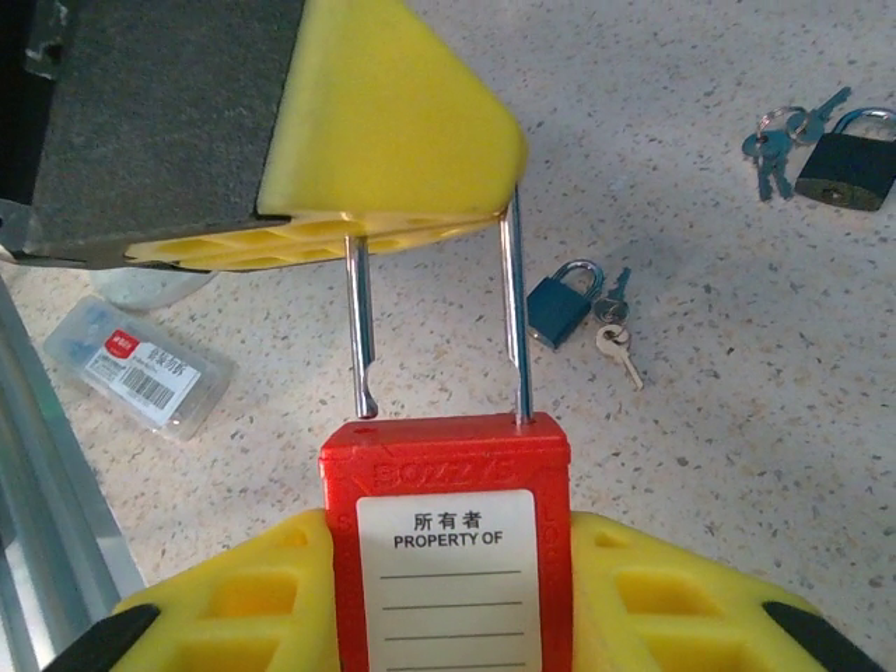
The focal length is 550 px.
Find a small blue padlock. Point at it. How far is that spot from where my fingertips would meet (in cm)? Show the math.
Where the fingertips would meet: at (458, 545), depth ≈ 9.3 cm
Small blue padlock: at (557, 308), depth ≈ 23.0 cm
Forward = object depth − fingertip depth = 23.0 − 9.3 = 13.7 cm
Right of the fingertips ≈ 4.4 cm
Down from the fingertips ≈ -4.8 cm
Total distance = √(forward² + right² + down²) = √(13.7² + 4.4² + (-4.8)²) = 15.2 cm
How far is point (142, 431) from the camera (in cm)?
27.9
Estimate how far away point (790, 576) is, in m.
0.170
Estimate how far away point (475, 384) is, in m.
0.236
